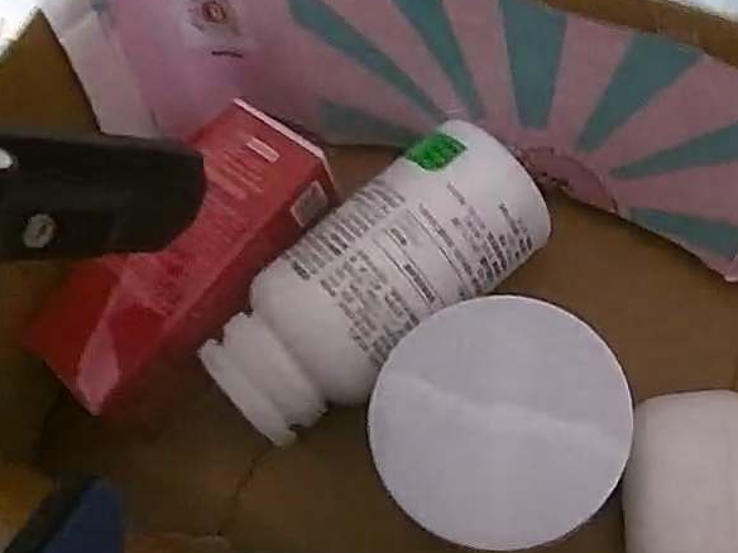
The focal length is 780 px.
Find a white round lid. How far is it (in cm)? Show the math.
Pixel: (498, 410)
Edges: (409, 516), (593, 332)
Apparent size = √((593 - 409)² + (516 - 332)²) = 260 px
True size ≈ 6.8 cm
Depth = focal length × true size / apparent size = 780 × 6.8 / 260 = 20.4 cm
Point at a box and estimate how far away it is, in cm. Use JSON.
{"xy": [119, 331], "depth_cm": 21.2}
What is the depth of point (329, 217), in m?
0.23
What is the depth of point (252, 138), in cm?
23.7
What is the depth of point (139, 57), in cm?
23.7
